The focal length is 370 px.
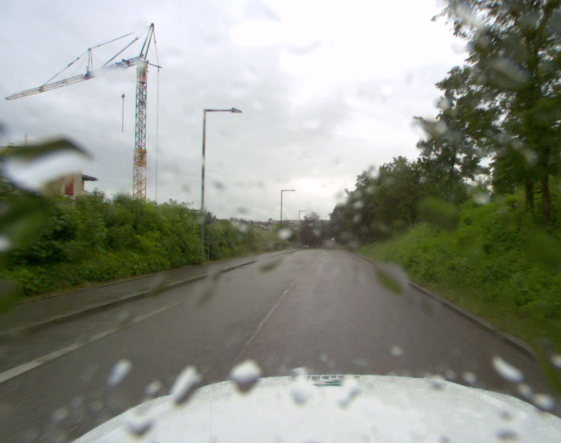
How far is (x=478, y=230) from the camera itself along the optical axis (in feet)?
36.7

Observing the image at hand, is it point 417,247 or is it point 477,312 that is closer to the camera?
point 477,312

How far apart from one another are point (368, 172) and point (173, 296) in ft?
187

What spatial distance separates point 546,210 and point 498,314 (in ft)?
12.8

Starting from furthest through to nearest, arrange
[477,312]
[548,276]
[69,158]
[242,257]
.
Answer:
[69,158], [242,257], [477,312], [548,276]

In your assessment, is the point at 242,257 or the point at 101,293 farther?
the point at 242,257

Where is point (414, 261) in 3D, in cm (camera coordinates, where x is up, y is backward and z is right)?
(-149, -1355, 512)

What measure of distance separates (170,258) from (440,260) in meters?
11.2

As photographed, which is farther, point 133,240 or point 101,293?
point 133,240

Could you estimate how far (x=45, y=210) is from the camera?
1087 centimetres

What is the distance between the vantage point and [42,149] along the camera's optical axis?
100 feet

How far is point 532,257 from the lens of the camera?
704 cm

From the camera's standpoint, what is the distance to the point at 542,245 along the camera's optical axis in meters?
6.92

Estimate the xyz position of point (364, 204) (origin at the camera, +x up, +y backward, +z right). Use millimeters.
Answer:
(2051, -46209, 10788)

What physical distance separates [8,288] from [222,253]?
1563 centimetres

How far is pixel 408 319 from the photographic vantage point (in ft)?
21.3

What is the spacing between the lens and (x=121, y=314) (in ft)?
26.1

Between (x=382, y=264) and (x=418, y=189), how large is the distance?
1489 centimetres

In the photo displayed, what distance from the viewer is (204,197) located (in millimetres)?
20320

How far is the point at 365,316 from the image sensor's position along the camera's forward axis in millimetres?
6931

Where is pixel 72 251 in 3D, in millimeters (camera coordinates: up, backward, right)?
(-790, -10336, -5284)

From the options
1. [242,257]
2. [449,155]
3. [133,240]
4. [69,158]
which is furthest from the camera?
[69,158]

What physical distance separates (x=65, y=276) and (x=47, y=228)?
1.38 meters
